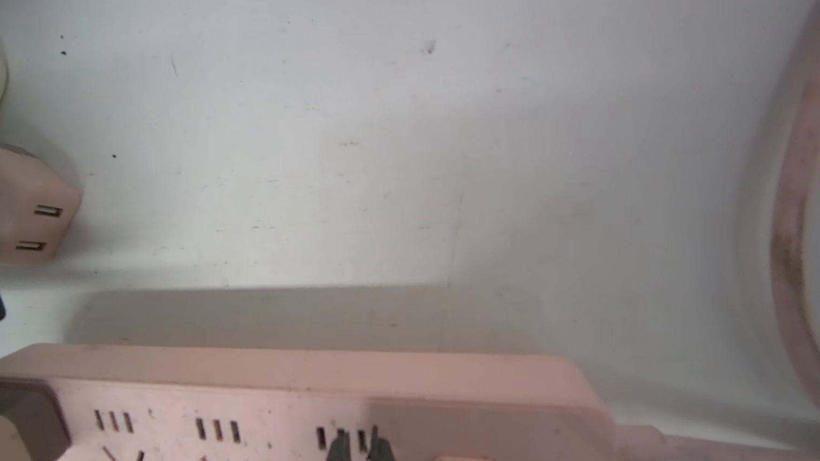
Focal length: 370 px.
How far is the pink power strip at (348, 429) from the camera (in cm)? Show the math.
Physical span ≈ 17.9 cm
Opposite edges: (58, 403), (614, 454)
Apparent span = √((614 - 58)² + (454 - 403)²) = 558 px
Distance = focal length · physical span / apparent span = 370 · 17.9 / 558 = 11.9 cm
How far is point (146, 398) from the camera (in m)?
0.123
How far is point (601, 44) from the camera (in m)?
0.133
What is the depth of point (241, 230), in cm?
16.0
